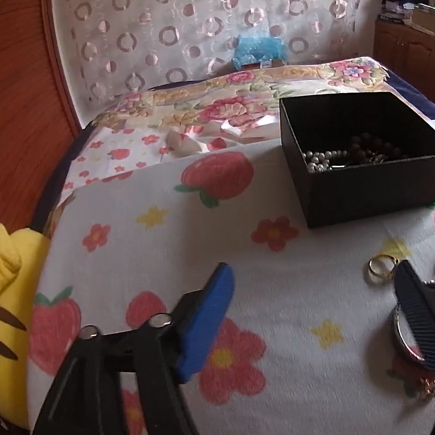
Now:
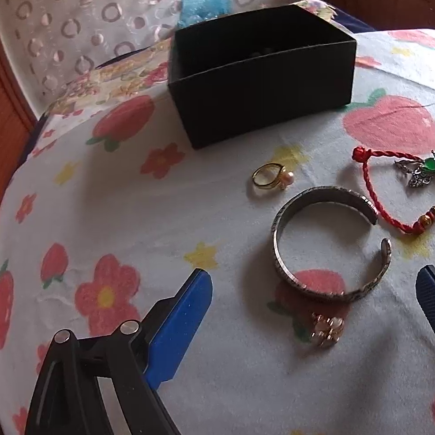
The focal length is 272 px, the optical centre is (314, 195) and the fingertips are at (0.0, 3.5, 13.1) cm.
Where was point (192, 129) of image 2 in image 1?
[311, 213]
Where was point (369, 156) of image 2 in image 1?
out of view
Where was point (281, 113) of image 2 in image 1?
[388, 208]
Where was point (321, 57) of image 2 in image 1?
[430, 166]
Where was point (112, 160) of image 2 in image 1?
[213, 218]
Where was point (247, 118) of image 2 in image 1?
[362, 210]
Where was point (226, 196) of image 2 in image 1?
[345, 279]
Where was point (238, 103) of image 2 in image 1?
[361, 198]
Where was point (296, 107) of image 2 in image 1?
[401, 204]
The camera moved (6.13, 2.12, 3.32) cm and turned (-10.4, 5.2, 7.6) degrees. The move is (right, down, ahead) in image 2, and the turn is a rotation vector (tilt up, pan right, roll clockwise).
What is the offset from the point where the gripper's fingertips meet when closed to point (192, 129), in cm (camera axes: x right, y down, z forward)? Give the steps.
In image 1: (311, 213)
Lens distortion: too large to triangulate
Depth ~ 16.1 cm
Right of the camera ~ -8.0 cm
Down from the camera ~ -4.3 cm
Offset = (right, down, depth) - fingertips = (-8.0, -4.3, 16.1) - (0.0, 3.5, 13.1) = (-8.0, -7.8, 3.0) cm
Would the fingertips close on that exact spot? no
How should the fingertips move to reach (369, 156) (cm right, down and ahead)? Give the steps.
In image 1: out of view, so can't triangulate
Depth ~ 16.1 cm
Right of the camera = (x - centre x) * depth / focal length = (369 - 314) * 16.1 / 272 = 3.3 cm
Down from the camera = (y - centre y) * depth / focal length = (156 - 195) * 16.1 / 272 = -2.3 cm
Offset = (right, down, depth) - fingertips = (3.3, -2.3, 16.1) - (0.0, 3.5, 13.1) = (3.3, -5.8, 3.0) cm
Would the fingertips close on that exact spot? no
